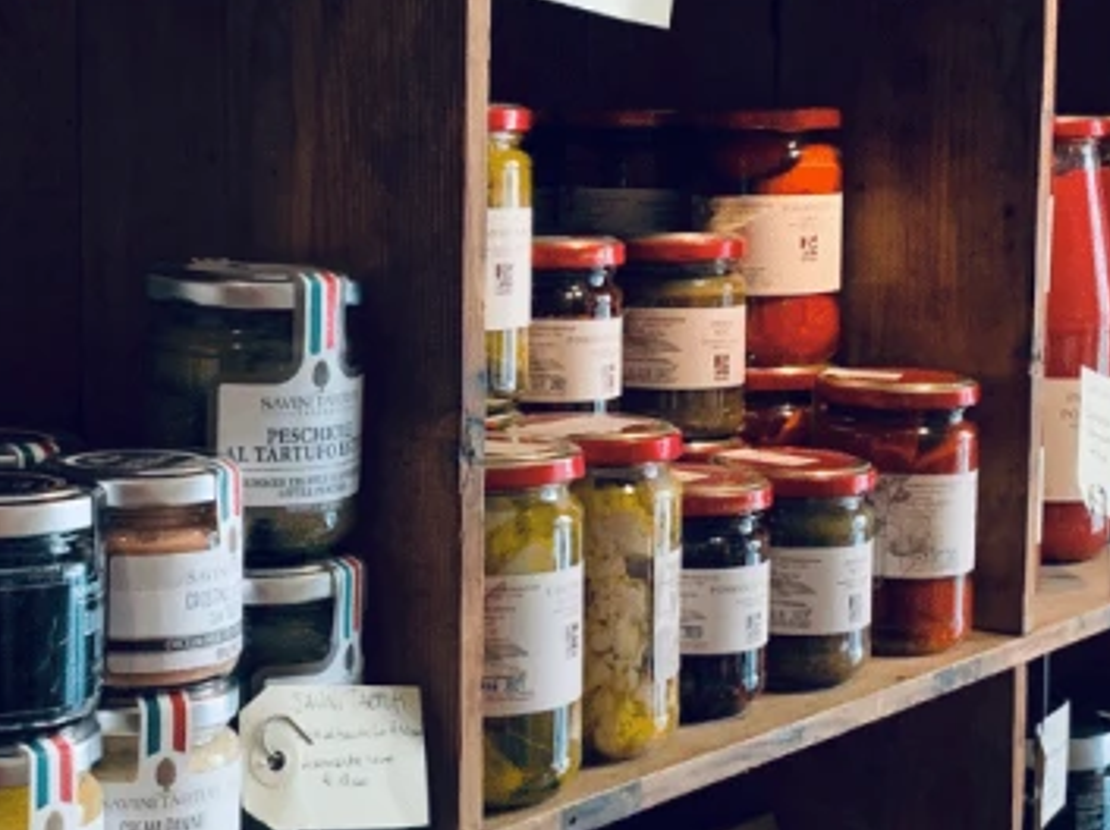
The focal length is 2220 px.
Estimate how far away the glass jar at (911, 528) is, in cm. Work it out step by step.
Endpoints: (895, 368), (895, 656)
True span ≈ 19.4 cm
Apparent span = 656 - 368 = 288 px
Depth = focal length · true span / apparent span = 2220 · 19.4 / 288 = 149.5 cm
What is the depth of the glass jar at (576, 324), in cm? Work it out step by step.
Endpoints: (571, 235), (570, 412)
True span ≈ 10.5 cm
Apparent span = √((571 - 570)² + (412 - 235)²) = 177 px
Depth = focal length · true span / apparent span = 2220 · 10.5 / 177 = 131.7 cm
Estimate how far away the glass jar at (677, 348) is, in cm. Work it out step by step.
Endpoints: (693, 231), (690, 439)
True span ≈ 13.6 cm
Apparent span = √((693 - 690)² + (439 - 231)²) = 208 px
Depth = focal length · true span / apparent span = 2220 · 13.6 / 208 = 145.2 cm
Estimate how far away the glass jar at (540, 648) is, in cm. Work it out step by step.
Endpoints: (535, 441), (530, 806)
True span ≈ 18.7 cm
Apparent span = √((535 - 530)² + (806 - 441)²) = 365 px
Depth = focal length · true span / apparent span = 2220 · 18.7 / 365 = 113.7 cm
